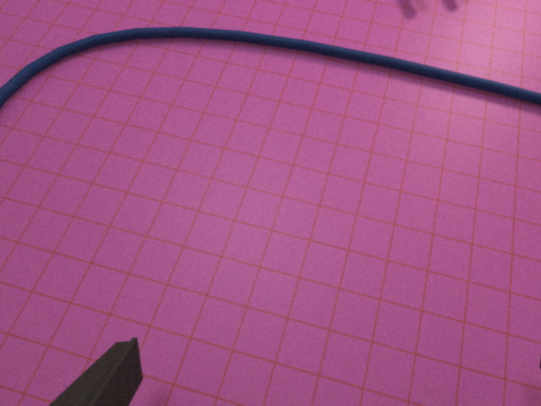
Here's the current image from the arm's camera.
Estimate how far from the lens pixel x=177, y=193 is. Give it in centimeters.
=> From the viewpoint of this photo, pixel x=177, y=193 is 14.2 centimeters away.
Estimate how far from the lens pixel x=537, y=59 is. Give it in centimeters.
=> From the viewpoint of this photo, pixel x=537, y=59 is 15.9 centimeters away.
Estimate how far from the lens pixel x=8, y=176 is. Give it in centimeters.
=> From the viewpoint of this photo, pixel x=8, y=176 is 14.8 centimeters away.
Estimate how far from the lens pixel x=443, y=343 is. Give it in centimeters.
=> From the viewpoint of this photo, pixel x=443, y=343 is 11.6 centimeters away.
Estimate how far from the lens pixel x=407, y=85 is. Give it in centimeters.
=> From the viewpoint of this photo, pixel x=407, y=85 is 15.6 centimeters away.
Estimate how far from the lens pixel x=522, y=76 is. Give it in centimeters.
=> From the viewpoint of this photo, pixel x=522, y=76 is 15.5 centimeters away.
